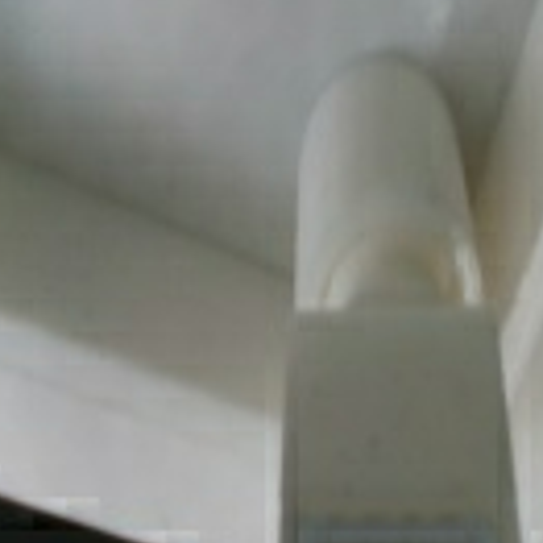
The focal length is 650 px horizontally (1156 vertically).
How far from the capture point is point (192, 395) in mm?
121

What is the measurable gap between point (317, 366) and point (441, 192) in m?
0.03

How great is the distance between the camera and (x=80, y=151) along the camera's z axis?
0.436 ft

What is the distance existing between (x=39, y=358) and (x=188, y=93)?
0.04 meters

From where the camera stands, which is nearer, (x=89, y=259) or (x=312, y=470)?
(x=312, y=470)

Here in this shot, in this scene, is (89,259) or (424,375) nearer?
(424,375)

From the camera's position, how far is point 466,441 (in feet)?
0.28

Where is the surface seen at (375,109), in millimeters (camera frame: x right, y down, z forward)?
(18, -16, 114)

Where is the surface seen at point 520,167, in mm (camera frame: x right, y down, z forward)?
(44, -10, 113)

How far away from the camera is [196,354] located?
0.406ft

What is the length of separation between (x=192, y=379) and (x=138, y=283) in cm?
1.6

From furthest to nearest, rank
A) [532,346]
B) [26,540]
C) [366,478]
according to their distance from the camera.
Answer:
1. [26,540]
2. [532,346]
3. [366,478]

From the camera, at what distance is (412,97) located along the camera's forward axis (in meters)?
0.12

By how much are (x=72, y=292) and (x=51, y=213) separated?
0.043ft

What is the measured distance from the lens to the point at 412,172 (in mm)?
105

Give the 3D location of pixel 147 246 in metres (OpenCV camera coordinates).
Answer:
(-0.024, -0.003, 0.133)

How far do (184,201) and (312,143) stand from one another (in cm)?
2.9

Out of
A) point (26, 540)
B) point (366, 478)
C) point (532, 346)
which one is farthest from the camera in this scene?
point (26, 540)

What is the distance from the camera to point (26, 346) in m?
0.12

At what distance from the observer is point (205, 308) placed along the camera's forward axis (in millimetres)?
130

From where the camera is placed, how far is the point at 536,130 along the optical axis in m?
0.11
